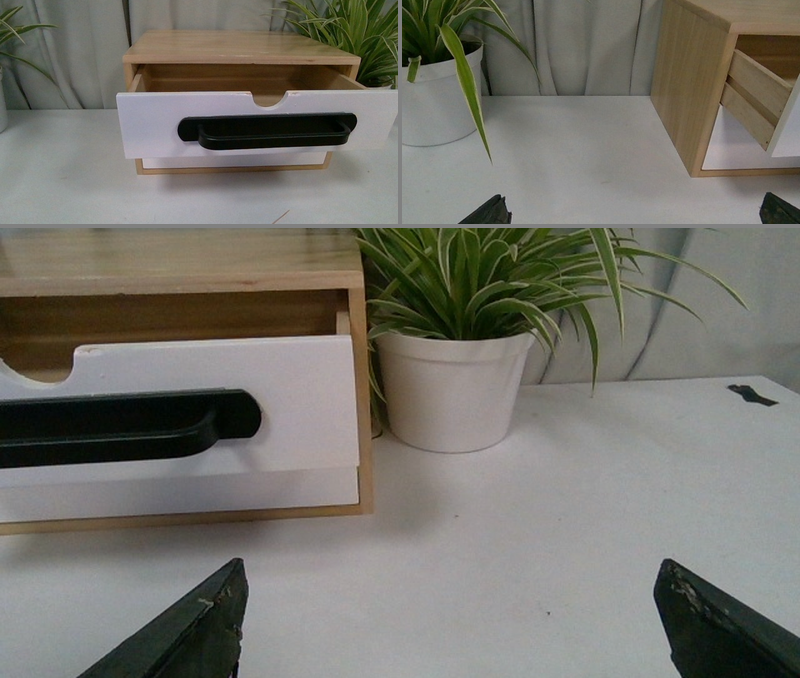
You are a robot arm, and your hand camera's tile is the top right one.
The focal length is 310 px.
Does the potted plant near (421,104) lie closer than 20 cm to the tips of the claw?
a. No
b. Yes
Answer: a
